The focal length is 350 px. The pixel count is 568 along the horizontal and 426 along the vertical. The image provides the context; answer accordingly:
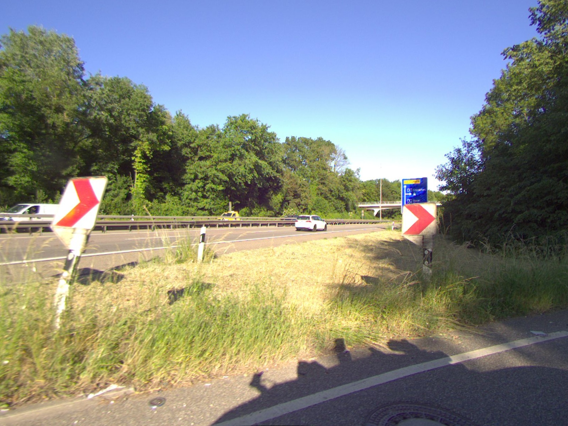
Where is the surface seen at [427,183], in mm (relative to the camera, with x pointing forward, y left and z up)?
(37889, -15425, 3057)

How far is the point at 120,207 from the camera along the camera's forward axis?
43941mm

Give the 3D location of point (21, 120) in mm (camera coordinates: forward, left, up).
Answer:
(35791, 27086, 9162)

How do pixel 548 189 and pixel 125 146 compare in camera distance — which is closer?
pixel 548 189

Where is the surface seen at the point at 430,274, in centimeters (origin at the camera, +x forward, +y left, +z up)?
(481, -200, -81)

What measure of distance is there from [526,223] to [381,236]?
8.52m

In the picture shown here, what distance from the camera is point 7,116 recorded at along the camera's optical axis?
36592 mm

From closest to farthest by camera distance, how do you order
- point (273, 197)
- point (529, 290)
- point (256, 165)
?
1. point (529, 290)
2. point (256, 165)
3. point (273, 197)

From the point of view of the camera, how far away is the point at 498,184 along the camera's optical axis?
1962 cm

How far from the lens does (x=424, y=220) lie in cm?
558

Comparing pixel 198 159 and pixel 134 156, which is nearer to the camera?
pixel 134 156

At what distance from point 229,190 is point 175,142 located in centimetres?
1805

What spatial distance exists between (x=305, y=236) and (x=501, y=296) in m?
16.2

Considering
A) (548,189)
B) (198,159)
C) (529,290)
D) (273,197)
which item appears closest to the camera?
(529,290)

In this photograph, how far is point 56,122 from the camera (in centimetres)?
3837

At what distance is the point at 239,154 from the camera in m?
60.5

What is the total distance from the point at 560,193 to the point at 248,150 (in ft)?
170

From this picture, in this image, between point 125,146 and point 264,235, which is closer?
point 264,235

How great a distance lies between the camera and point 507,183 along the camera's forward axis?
780 inches

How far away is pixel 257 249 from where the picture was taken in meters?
13.3

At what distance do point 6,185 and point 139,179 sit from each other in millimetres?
14866

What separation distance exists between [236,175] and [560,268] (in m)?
54.9

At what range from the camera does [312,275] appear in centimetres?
907
